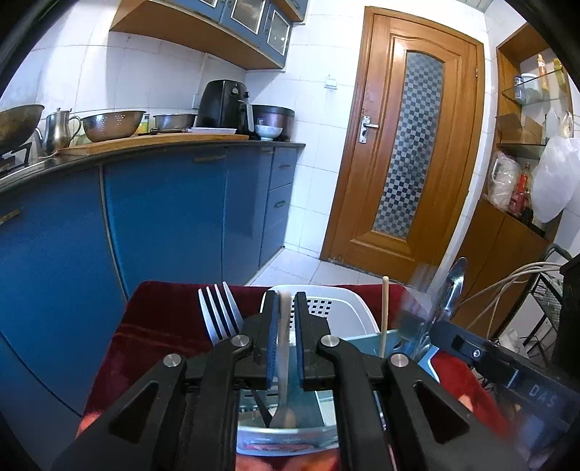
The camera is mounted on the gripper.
Which is closer to where the photo was taken from, the point at 361,56 or the silver fork at pixel 220,312?
=> The silver fork at pixel 220,312 is closer to the camera.
Give an estimate of the distance between the pale blue holder at pixel 366,342 and the wooden stick at pixel 384,315. Answer in inches.
=> Just about 1.2 in.
Camera-to-wooden stick at pixel 384,315 range (inches)?
=> 5.8 in.
depth from camera for the white perforated basket at pixel 326,306
Answer in inches.
=> It's about 12.0 in away.
What's the camera's distance to the wooden door at pixel 406,152 (inches)?
=> The wooden door at pixel 406,152 sits about 46.5 in away.
what is distance between the white perforated basket at pixel 326,306 and the metal spoon at pixel 453,290
Answer in inches.
=> Around 7.2 in, point to point.
Which is farther out, the pale blue holder at pixel 366,342 or the point at 252,137?
=> Probably the point at 252,137.
Which would the camera see as farther away: the point at 395,156 or the metal spoon at pixel 453,290?
=> The farther one is the point at 395,156.
